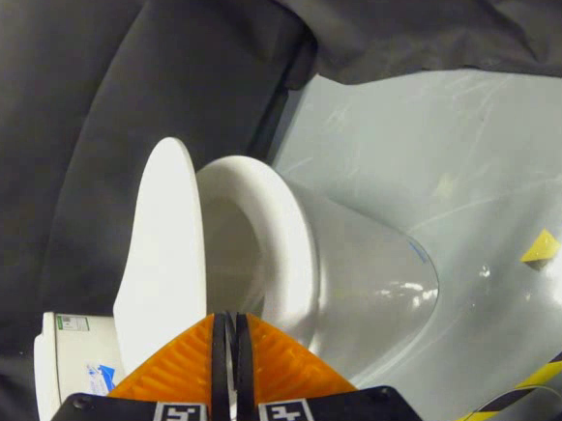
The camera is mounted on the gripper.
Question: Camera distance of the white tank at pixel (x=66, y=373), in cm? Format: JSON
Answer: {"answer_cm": 38.0}

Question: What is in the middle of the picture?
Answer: A white toilet

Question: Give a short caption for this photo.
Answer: Orange gripper facing a white toilet

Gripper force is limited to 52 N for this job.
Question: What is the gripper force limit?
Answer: The gripper force limit is 52 N.

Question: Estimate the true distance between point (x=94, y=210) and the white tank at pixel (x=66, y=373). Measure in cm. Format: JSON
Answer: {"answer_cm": 58.0}

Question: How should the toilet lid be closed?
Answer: Slowly and gently, without slamming it

